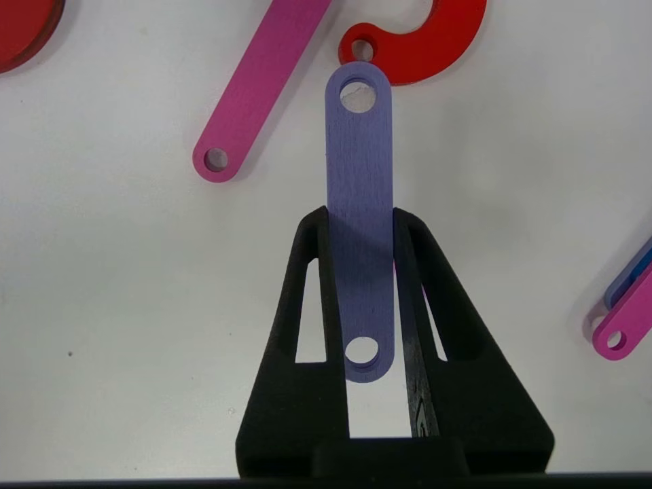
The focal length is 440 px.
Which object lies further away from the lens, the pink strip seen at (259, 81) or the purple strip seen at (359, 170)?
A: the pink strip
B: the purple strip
A: the pink strip
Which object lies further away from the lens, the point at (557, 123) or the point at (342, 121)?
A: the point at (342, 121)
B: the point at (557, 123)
B: the point at (557, 123)
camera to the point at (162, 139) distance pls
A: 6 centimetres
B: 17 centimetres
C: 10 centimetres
B: 17 centimetres
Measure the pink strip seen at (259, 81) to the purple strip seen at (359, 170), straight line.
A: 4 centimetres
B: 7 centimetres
B: 7 centimetres
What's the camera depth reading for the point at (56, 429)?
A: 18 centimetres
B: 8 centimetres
A: 18 centimetres
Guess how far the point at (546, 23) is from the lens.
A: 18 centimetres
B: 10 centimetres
A: 18 centimetres
